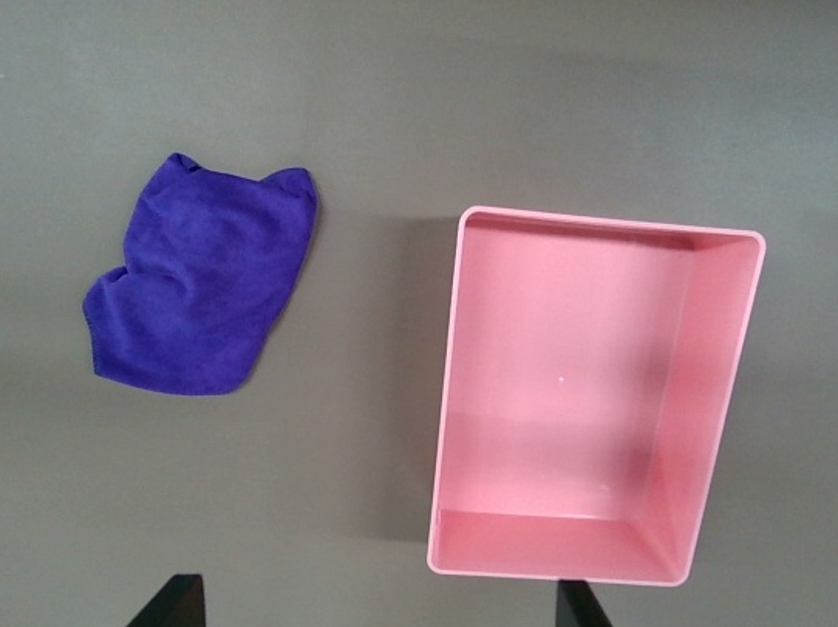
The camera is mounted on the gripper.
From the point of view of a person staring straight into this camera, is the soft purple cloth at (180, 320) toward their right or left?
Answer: right
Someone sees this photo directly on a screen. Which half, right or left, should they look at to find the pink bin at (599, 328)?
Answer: right
